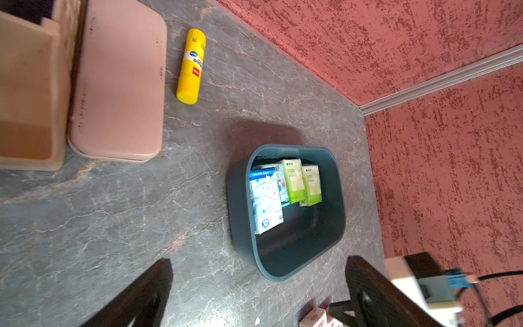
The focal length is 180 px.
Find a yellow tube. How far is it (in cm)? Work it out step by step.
Position in the image: (188, 90)
Edges: (185, 103), (198, 30)
Apparent size = √((198 - 185)² + (103 - 30)²) = 74 px
Real size ≈ 9.9 cm
Distance = focal length × real size / apparent size = 180 × 9.9 / 74 = 24.1 cm
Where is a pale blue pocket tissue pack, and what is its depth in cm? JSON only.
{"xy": [267, 214], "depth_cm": 23.2}
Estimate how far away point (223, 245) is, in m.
0.253
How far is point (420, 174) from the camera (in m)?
0.649
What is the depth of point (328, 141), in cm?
50.7
